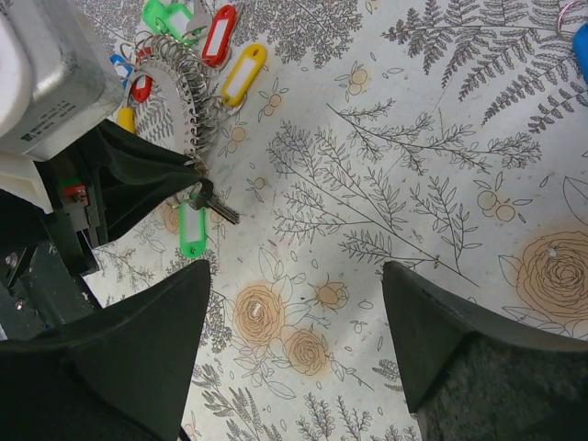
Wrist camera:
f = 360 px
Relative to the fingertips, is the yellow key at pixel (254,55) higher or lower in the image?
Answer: Higher
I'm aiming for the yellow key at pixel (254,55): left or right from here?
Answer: Left
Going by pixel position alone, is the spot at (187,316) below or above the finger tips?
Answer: Below
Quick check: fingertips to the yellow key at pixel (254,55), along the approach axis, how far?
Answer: ~179 millimetres
